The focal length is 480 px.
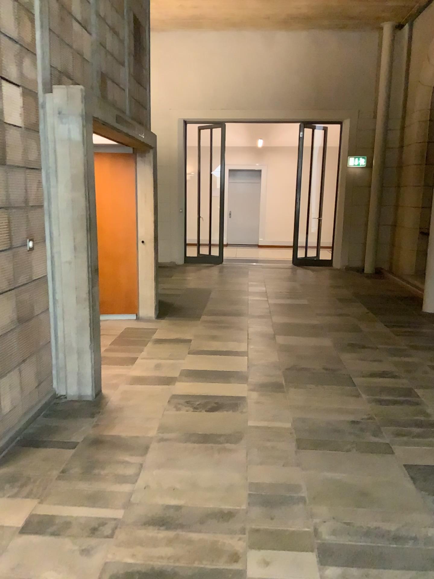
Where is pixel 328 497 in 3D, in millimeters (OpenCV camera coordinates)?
(578, 1109, 2490)

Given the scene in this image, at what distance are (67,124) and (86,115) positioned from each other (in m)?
0.16

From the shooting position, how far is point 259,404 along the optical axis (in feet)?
11.7

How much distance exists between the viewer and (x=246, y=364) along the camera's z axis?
440 cm

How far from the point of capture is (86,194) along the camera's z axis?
134 inches

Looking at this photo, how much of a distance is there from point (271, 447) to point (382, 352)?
226 centimetres

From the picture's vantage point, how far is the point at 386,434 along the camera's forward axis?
10.3 feet

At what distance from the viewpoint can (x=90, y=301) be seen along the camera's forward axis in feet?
11.6

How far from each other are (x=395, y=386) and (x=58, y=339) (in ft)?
8.88

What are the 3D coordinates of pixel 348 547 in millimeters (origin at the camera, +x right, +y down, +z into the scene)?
(587, 1175, 2141)

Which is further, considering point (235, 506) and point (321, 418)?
point (321, 418)

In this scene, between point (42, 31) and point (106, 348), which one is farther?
point (106, 348)

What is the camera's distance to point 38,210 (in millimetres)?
3357

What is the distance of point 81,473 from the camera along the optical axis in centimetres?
268

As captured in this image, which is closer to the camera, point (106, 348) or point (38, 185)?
point (38, 185)

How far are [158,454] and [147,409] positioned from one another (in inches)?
25.1

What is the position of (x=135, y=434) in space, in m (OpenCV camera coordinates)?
(-0.52, 0.98, 3.12)

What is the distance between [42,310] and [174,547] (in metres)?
1.99

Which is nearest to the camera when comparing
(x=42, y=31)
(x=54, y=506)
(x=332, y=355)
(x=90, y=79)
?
(x=54, y=506)

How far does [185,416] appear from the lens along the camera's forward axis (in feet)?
11.1

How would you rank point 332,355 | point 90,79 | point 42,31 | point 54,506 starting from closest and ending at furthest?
point 54,506 → point 42,31 → point 90,79 → point 332,355

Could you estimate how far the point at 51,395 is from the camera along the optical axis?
12.0ft

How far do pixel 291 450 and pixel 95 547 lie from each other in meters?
1.30
